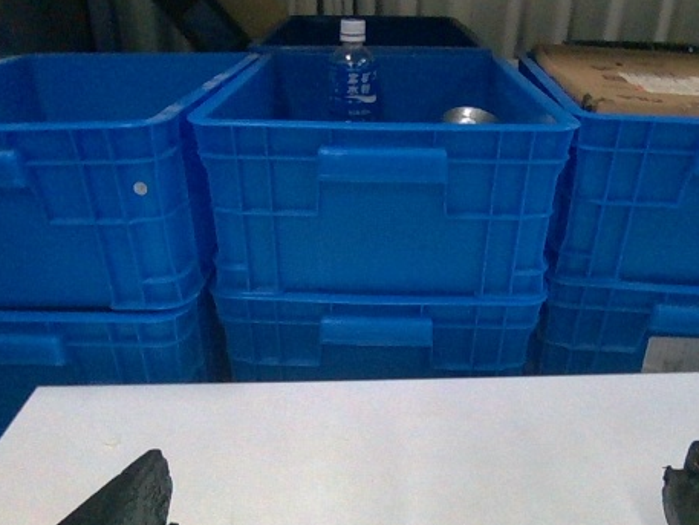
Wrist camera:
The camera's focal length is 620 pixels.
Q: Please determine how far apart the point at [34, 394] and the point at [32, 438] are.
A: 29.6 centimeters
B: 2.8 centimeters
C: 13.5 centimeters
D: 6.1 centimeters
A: D
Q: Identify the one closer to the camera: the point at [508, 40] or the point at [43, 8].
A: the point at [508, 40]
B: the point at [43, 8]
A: B
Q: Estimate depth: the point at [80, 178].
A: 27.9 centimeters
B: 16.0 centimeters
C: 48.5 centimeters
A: C
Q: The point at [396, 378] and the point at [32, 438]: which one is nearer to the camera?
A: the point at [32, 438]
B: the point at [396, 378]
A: A
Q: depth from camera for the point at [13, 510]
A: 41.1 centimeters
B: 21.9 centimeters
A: A
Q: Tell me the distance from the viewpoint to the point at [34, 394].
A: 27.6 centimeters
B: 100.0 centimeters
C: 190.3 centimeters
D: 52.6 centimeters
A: D
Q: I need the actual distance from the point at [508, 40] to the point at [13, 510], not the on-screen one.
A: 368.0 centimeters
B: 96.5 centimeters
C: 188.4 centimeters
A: C
